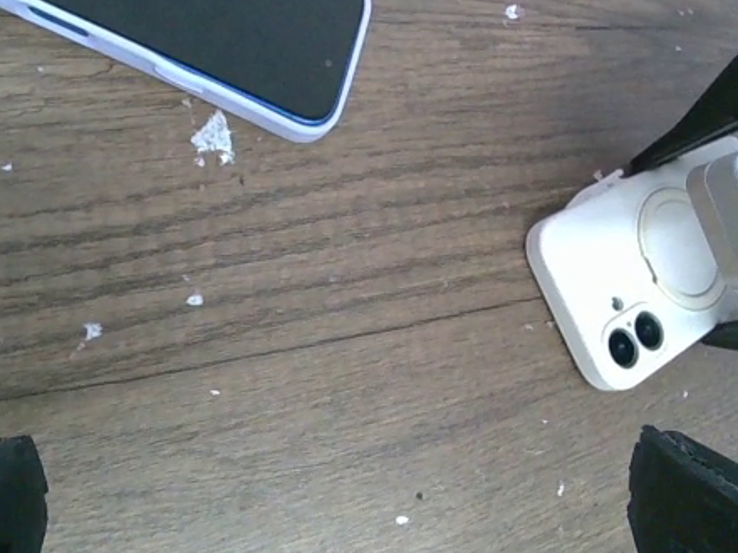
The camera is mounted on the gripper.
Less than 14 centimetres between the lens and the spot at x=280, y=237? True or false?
False
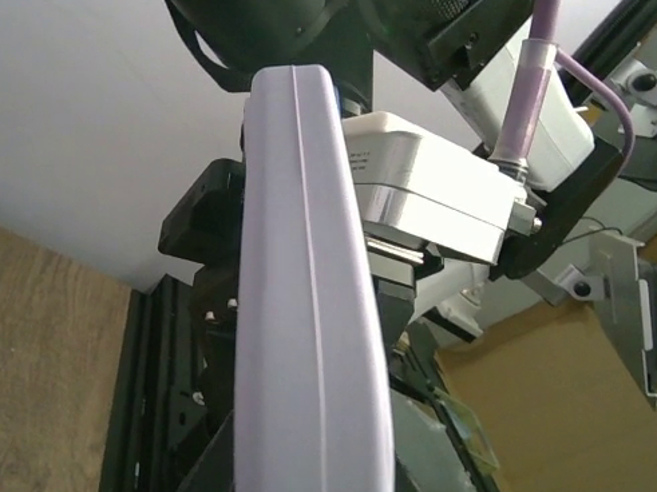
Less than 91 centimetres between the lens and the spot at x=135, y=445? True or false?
True
